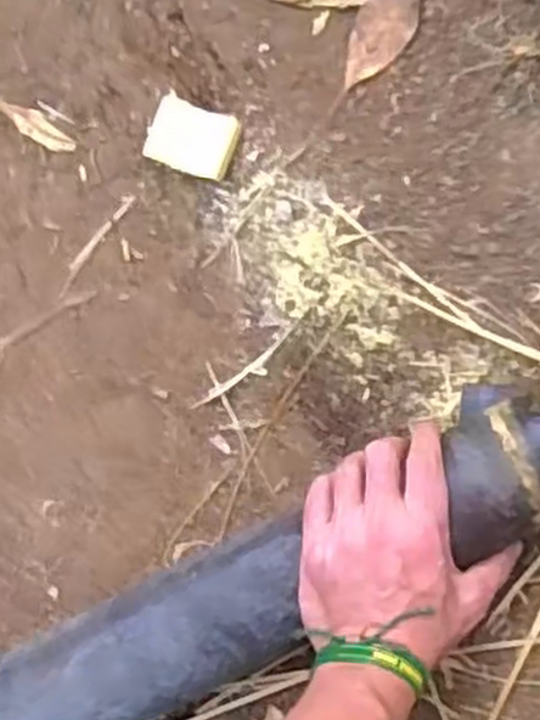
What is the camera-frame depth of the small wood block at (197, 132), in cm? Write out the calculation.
Opposite edges: (149, 124), (233, 157)
Real size parallel to the image plane ≈ 6.3 cm
Size in the image = √((233 - 149)² + (157 - 124)²) = 90 px
Focal length ≈ 940 px
Distance = focal length · real size / size in the image = 940 · 6.3 / 90 = 65.8 cm
